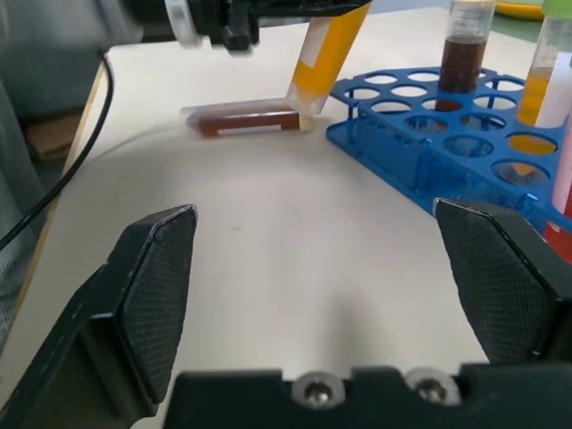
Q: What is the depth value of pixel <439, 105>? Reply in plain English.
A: In camera coordinates, pixel <439, 105> has a depth of 11.2 inches.
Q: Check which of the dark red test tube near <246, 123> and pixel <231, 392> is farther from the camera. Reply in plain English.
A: Comparing how far the dark red test tube near <246, 123> and pixel <231, 392> are from the camera, the farther is the dark red test tube near <246, 123>.
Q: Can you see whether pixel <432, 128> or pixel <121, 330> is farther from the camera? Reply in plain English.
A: Between pixel <432, 128> and pixel <121, 330>, the more distant from the lens is pixel <432, 128>.
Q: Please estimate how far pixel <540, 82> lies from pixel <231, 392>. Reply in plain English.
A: As the crow flies, pixel <540, 82> to pixel <231, 392> is 10.0 inches.
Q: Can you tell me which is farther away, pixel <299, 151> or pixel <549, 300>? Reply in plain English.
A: Of pixel <299, 151> and pixel <549, 300>, the one sitting further away is pixel <299, 151>.
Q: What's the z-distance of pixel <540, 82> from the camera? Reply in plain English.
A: Pixel <540, 82> appears at a camera distance of 8.9 inches.
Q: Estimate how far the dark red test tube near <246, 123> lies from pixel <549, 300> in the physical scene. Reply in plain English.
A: distance from pixel <549, 300> to the dark red test tube near <246, 123> is roughly 11.7 inches
